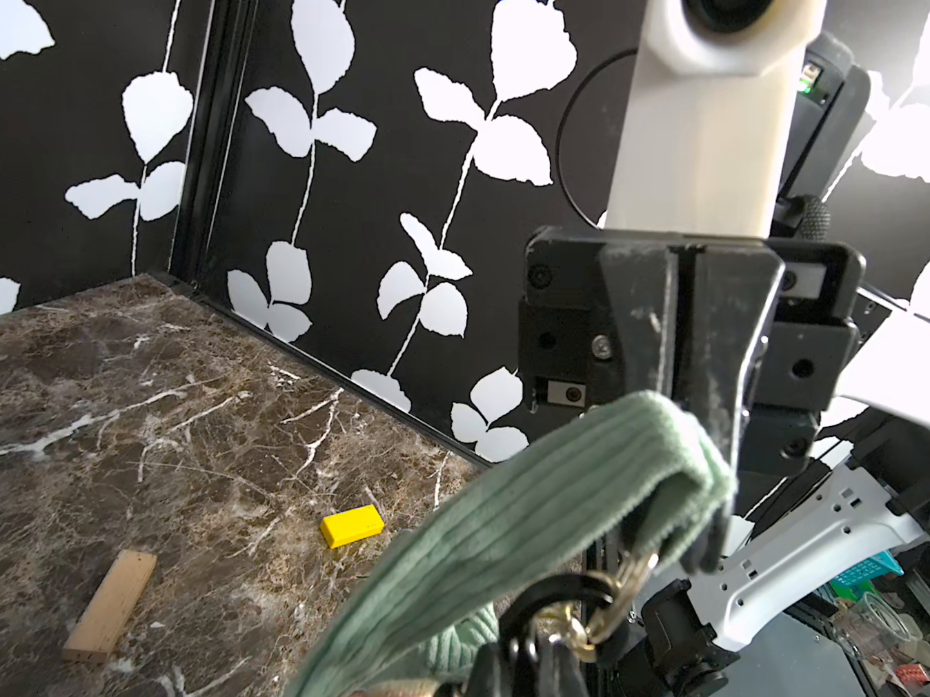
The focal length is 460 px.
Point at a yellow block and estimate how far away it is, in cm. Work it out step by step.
Position in the image: (356, 524)
Edge pixels: (323, 534), (380, 516)
Span in the image = sqrt((380 - 323)**2 + (534 - 516)**2) = 60 px
Physical span ~ 6.0 cm
Distance = focal length * physical span / span in the image = 460 * 6.0 / 60 = 46.0 cm
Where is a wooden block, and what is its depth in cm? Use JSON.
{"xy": [99, 630], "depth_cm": 32.3}
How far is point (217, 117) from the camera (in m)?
0.603
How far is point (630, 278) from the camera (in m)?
0.119
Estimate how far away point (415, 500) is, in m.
0.575
